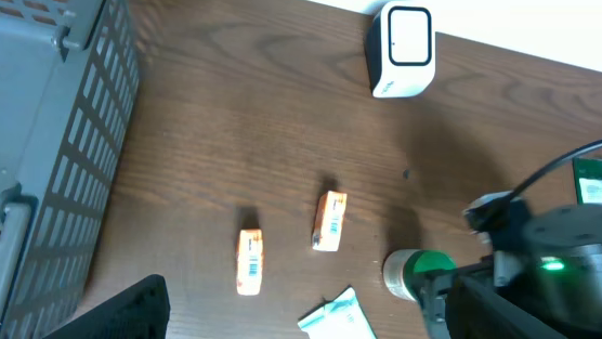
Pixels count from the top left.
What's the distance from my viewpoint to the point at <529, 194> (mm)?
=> The point at <529, 194> appears at a camera distance of 593 mm.
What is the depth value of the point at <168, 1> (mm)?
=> The camera is separated from the point at <168, 1> by 517 mm.
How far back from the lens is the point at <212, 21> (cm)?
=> The point at <212, 21> has a depth from the camera of 52.6 cm.
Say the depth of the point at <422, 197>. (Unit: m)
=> The camera sees the point at <422, 197> at a depth of 0.544 m.
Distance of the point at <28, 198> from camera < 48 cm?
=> Yes.
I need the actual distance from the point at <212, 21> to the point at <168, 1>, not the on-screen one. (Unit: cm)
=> As the crow flies, the point at <212, 21> to the point at <168, 1> is 6.9 cm.
